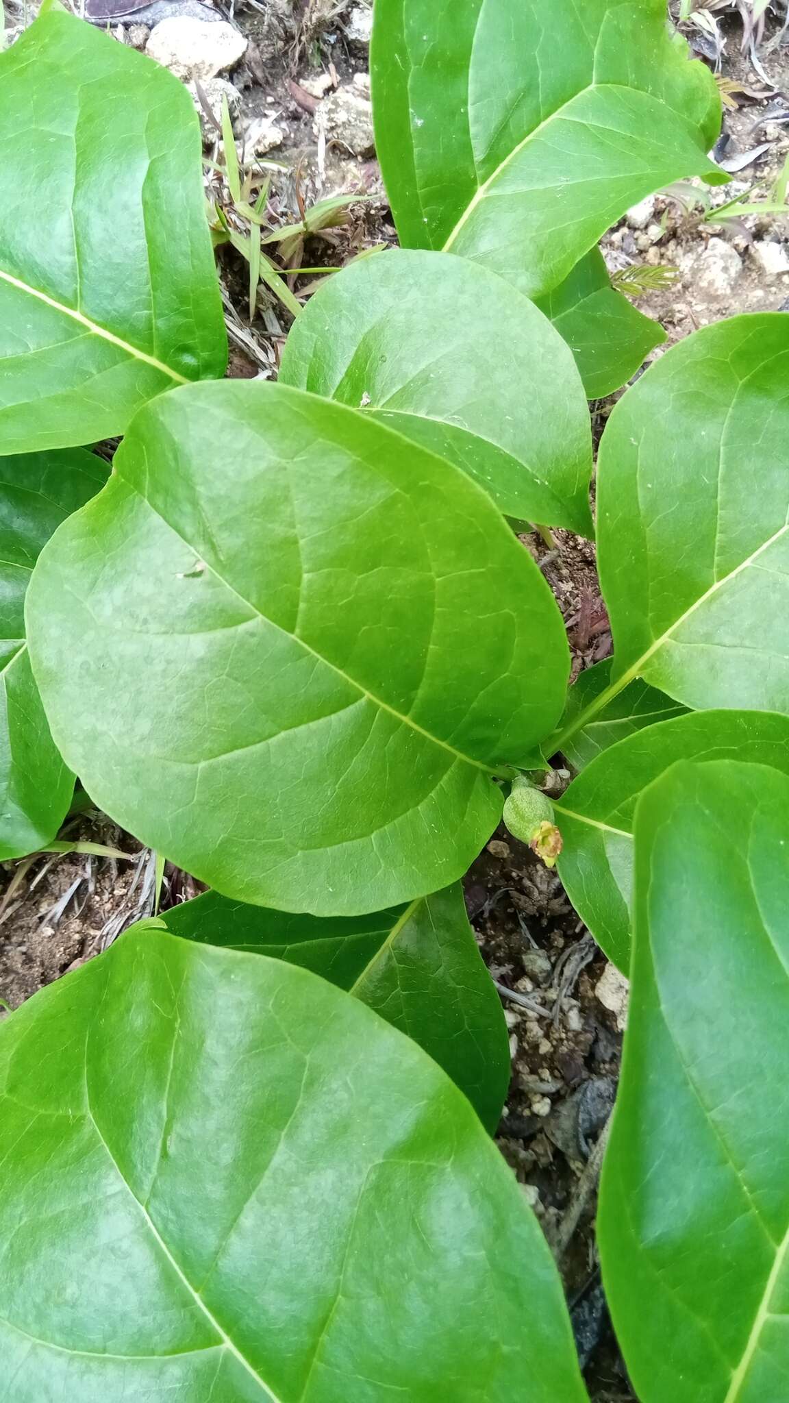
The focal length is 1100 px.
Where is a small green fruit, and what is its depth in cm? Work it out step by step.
Location: (532, 821)
Edges: (513, 781), (553, 864)
Apparent size = √((553 - 513)² + (864 - 781)²) = 92 px
True size ≈ 2.5 cm
Depth = focal length · true size / apparent size = 1100 · 2.5 / 92 = 29.9 cm
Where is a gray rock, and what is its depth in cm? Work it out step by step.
Location: (195, 46)
Edges: (146, 45), (246, 49)
Apparent size = √((246 - 146)² + (49 - 45)²) = 100 px
True size ≈ 4.0 cm
Depth = focal length · true size / apparent size = 1100 · 4.0 / 100 = 44.0 cm
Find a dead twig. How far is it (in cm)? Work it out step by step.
Location: (581, 1194)
Edges: (556, 1259), (609, 1116)
Apparent size = √((609 - 556)² + (1259 - 1116)²) = 153 px
True size ≈ 4.6 cm
Depth = focal length · true size / apparent size = 1100 · 4.6 / 153 = 33.1 cm
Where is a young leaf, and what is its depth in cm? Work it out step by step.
Location: (294, 651)
Edges: (117, 453), (483, 840)
Apparent size = √((483 - 117)² + (840 - 453)²) = 533 px
True size ≈ 12.5 cm
Depth = focal length · true size / apparent size = 1100 · 12.5 / 533 = 25.8 cm
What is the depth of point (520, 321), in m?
0.292
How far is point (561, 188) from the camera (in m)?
0.341
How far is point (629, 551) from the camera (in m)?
0.300
